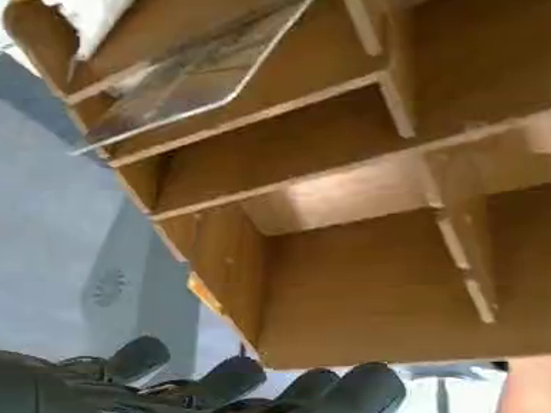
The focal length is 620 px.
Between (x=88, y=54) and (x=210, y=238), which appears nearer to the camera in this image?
(x=88, y=54)

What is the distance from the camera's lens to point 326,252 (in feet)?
0.88

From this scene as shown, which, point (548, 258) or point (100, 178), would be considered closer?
point (548, 258)

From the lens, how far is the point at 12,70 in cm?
151.0

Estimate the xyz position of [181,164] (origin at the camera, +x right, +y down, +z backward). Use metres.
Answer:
(-0.036, -0.016, -0.230)

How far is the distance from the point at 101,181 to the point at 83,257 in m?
0.72

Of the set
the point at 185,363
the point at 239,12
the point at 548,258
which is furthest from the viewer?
the point at 185,363

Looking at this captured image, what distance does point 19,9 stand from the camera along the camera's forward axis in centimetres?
18.9

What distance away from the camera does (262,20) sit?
162mm

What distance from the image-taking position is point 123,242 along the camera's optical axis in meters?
1.38

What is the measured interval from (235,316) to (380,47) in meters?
0.13

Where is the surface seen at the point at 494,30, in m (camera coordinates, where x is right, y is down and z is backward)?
(0.060, -0.049, -0.180)

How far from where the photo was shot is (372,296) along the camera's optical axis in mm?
246

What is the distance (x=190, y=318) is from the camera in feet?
4.63

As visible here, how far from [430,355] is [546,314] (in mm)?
40

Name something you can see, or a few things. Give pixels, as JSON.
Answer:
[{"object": "card", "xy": [197, 79]}]

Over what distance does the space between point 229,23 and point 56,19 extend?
6.8 centimetres

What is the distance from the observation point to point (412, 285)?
0.24 metres
